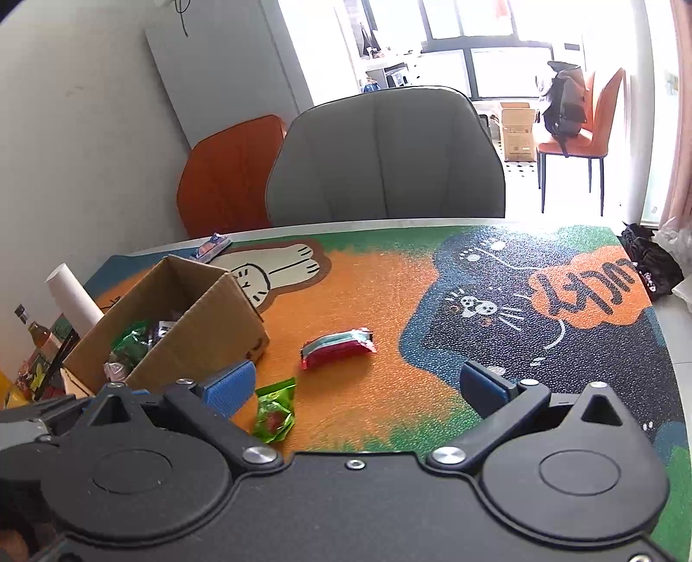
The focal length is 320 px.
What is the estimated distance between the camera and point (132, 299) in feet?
1.069

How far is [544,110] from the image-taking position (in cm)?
127.5

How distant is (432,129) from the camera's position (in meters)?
0.516

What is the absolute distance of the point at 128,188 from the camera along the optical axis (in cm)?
79.2

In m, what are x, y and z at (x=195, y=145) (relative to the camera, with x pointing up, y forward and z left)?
(0.494, 0.954, 0.567)

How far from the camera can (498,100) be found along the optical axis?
2.344m

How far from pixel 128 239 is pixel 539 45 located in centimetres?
315.0

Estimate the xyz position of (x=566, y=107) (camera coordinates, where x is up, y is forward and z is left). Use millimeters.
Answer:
(884, 1160, -1038)

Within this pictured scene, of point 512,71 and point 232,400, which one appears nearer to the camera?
point 232,400

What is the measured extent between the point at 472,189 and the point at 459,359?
34.9 cm

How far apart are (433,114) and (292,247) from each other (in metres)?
0.341

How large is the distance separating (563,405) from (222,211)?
100.8 cm

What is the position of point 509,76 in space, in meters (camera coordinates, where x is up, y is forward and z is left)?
(1.861, 2.181, -1.361)

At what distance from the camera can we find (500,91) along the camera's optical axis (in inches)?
91.38

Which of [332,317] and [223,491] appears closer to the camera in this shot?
[223,491]

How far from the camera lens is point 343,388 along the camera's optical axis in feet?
0.882

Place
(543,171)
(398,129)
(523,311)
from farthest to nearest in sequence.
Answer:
(543,171) → (398,129) → (523,311)

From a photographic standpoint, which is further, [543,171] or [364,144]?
[543,171]

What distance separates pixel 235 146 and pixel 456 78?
2.446 meters

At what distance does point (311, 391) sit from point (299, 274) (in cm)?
18.0

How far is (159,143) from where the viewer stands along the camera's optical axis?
86.8 cm

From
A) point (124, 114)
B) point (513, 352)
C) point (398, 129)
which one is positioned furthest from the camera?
point (124, 114)

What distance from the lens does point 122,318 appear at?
315mm
